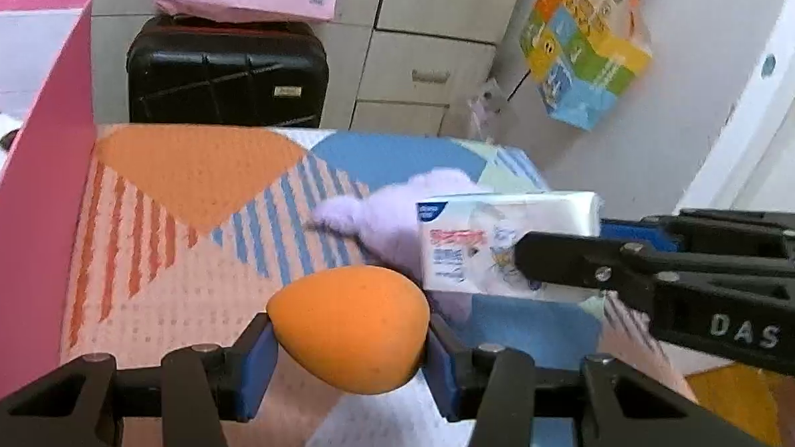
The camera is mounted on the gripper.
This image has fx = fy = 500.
Question: Looking at the picture, what's the actual width of the orange egg-shaped sponge?
A: 44.7 centimeters B: 4.5 centimeters C: 9.7 centimeters D: 20.8 centimeters
Answer: B: 4.5 centimeters

Question: Can you tell me whether the tall pink box or the orange egg-shaped sponge is closer to the camera?
A: the orange egg-shaped sponge B: the tall pink box
Answer: A: the orange egg-shaped sponge

